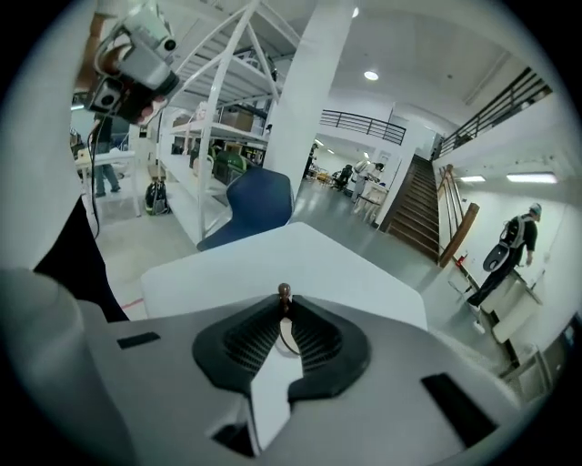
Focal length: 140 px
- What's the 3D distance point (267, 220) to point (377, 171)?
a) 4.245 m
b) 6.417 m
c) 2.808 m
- a
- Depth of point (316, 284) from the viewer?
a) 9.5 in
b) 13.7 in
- b
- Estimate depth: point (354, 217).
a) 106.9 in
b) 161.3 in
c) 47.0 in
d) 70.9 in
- a
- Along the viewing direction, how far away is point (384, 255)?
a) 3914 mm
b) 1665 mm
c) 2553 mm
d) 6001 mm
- b
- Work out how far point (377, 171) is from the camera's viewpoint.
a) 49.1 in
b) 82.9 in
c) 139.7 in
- c
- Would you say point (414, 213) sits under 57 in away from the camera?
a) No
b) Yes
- a
